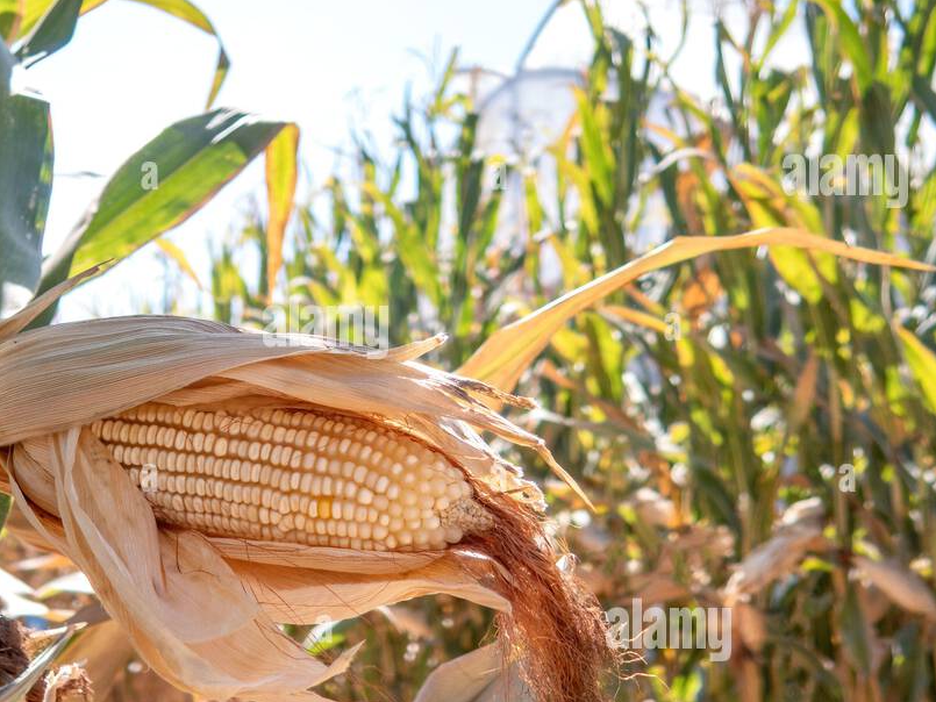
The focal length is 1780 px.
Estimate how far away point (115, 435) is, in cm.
70.7
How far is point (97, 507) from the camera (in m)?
0.70
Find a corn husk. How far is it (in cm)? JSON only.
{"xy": [294, 584], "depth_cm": 71.1}
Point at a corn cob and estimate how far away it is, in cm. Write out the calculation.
Position in the image: (294, 478)
Edge pixels: (94, 435), (491, 514)
Apparent size = √((491 − 94)² + (514 − 435)²) = 405 px
Physical size ≈ 15.4 cm
Depth = focal length × physical size / apparent size = 1780 × 15.4 / 405 = 67.7 cm
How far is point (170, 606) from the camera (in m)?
0.69
